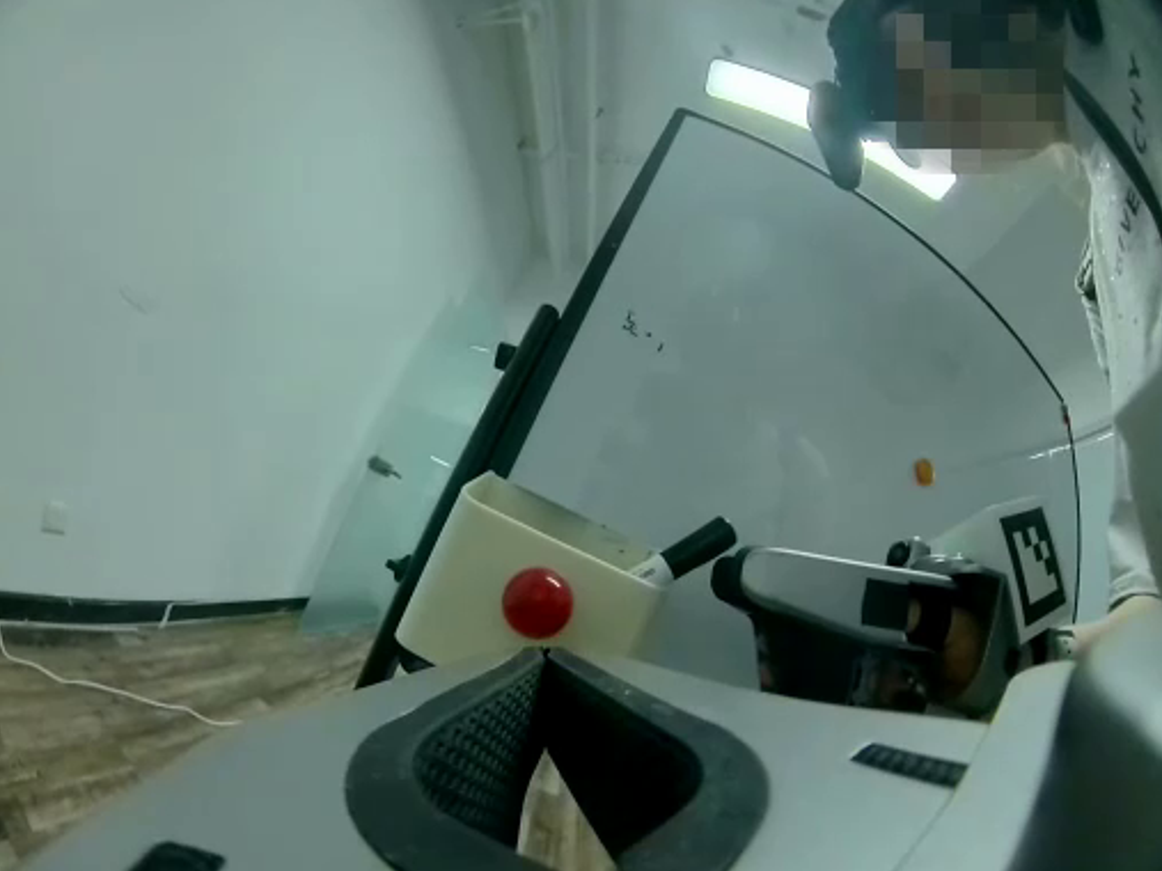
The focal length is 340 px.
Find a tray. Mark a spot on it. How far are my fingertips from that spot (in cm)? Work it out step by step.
Where the fingertips would meet: at (565, 644), depth ~ 11.0 cm
Tray: at (496, 565), depth ~ 15.9 cm
Forward = object depth - fingertip depth = 15.9 - 11.0 = 4.9 cm
Right of the fingertips ~ -2.9 cm
Down from the fingertips ~ -1.6 cm
Total distance = sqrt(forward**2 + right**2 + down**2) = sqrt(4.9**2 + (-2.9)**2 + (-1.6)**2) = 5.9 cm
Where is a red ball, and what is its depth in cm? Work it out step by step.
Position in the image: (537, 603)
Opposite edges: (503, 603), (574, 603)
Span in the image = 574 - 503 = 71 px
True span ~ 3.0 cm
Distance from the camera = focal length * true span / span in the image = 340 * 3.0 / 71 = 14.4 cm
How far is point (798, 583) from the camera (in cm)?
12.7
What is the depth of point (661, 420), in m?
0.29
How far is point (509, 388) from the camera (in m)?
0.28
